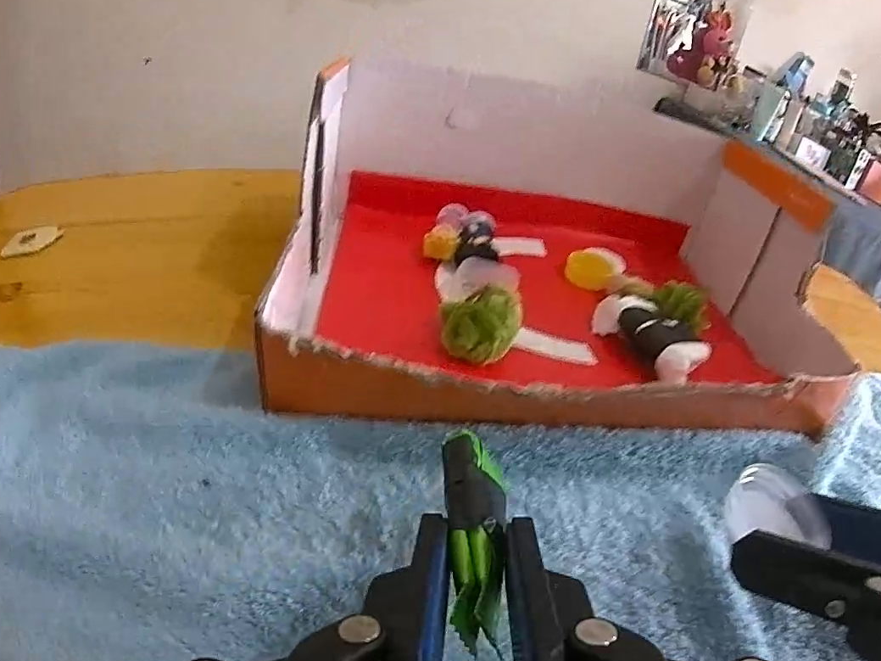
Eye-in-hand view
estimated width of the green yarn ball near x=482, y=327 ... 34 mm
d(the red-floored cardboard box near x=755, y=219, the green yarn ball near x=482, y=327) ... 218 mm
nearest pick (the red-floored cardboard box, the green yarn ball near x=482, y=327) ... the green yarn ball
